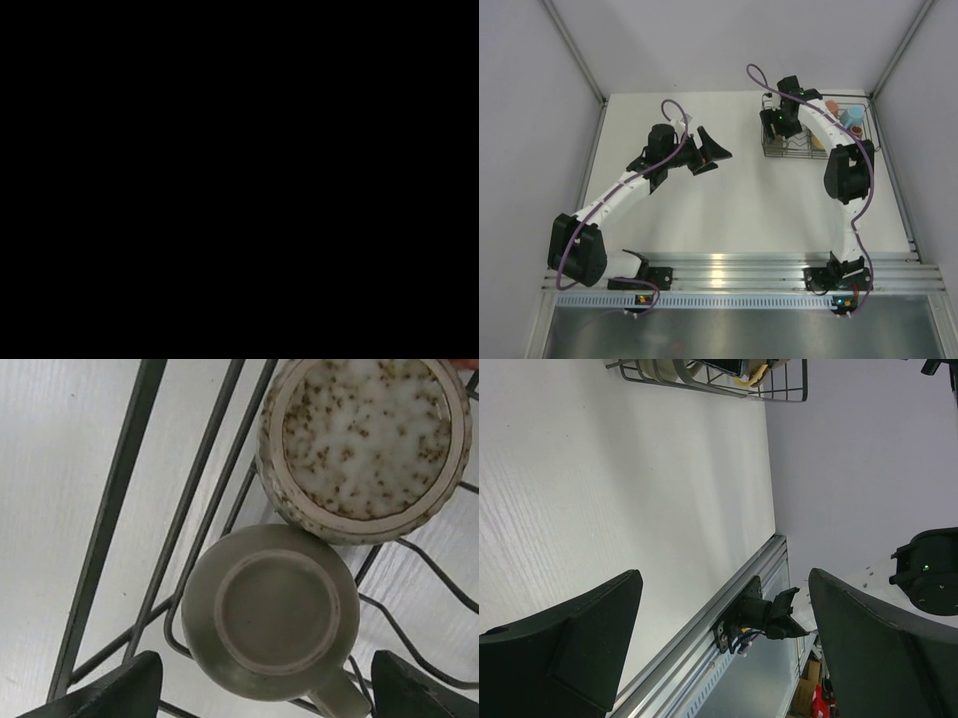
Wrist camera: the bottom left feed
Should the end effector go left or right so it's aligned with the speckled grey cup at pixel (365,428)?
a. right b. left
a. right
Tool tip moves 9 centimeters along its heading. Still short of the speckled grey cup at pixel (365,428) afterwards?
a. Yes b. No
b. No
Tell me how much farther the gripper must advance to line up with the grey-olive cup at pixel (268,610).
1 centimeter
